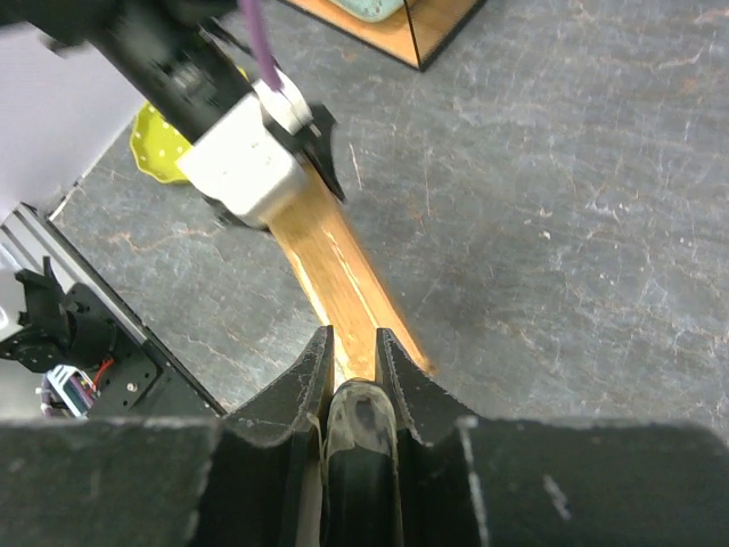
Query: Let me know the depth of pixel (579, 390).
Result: Around 39.6 cm
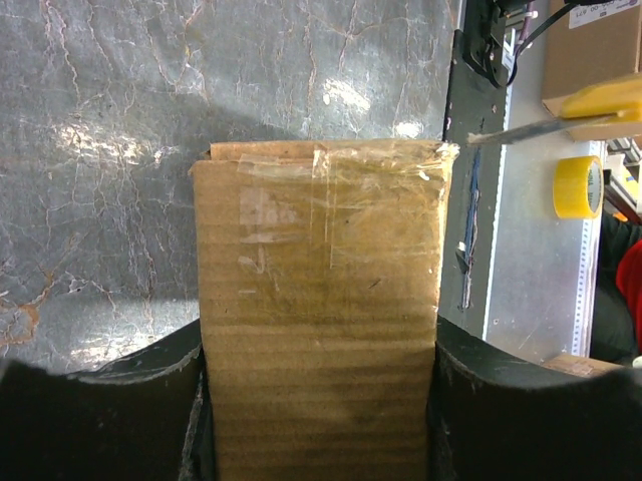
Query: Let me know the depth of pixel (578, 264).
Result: Around 68.5 cm
